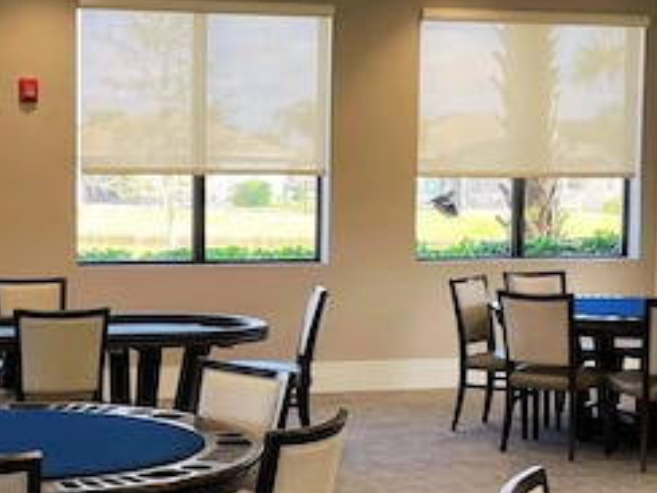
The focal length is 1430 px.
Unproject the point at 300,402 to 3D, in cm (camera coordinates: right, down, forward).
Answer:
(-16, 85, 778)

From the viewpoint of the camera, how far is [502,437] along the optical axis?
26.8ft

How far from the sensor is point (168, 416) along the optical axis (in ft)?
14.9

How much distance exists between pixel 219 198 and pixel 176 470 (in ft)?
20.9

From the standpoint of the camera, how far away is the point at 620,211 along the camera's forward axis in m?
11.2

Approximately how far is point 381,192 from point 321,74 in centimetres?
94

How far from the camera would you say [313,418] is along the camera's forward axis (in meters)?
9.16

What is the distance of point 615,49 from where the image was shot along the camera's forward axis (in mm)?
10936

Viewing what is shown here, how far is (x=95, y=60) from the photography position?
949 cm

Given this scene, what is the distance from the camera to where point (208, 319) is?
25.0 feet

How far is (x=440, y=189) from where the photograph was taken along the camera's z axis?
34.8ft

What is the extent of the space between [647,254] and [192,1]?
4.04 meters

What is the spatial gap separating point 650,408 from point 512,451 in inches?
32.1

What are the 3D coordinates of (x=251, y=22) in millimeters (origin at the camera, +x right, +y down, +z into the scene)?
(-536, -1547, 9908)

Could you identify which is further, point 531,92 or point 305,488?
point 531,92

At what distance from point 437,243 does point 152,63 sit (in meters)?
2.53

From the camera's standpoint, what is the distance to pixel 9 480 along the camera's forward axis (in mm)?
3083

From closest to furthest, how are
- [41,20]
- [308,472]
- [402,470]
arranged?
[308,472] → [402,470] → [41,20]

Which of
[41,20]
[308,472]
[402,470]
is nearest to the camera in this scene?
[308,472]

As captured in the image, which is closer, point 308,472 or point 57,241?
point 308,472

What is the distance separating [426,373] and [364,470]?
303 centimetres

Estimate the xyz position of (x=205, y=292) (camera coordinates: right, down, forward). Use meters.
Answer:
(-0.85, 0.32, 9.80)
